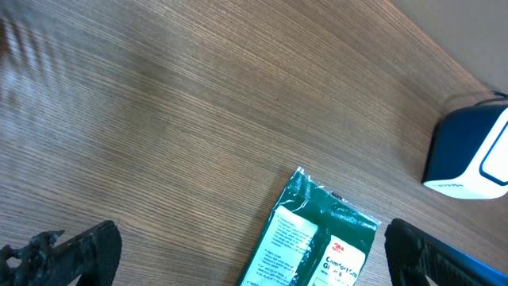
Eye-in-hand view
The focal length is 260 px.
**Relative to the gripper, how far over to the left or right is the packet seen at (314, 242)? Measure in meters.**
0.065 to the right

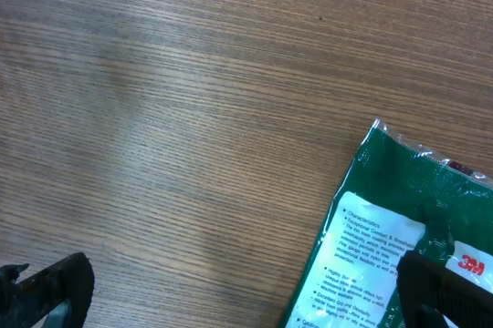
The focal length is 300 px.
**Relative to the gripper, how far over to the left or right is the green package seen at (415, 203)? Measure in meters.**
0.101 to the right

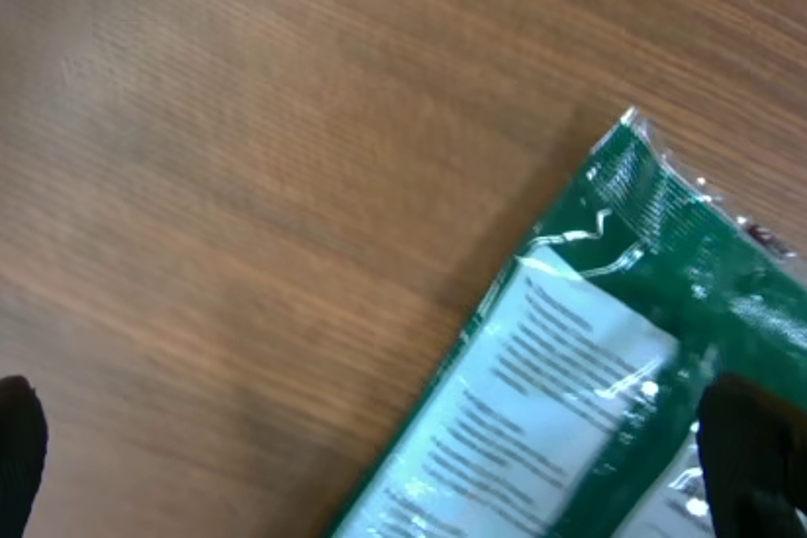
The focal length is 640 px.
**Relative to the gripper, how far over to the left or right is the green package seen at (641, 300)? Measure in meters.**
0.077 to the right

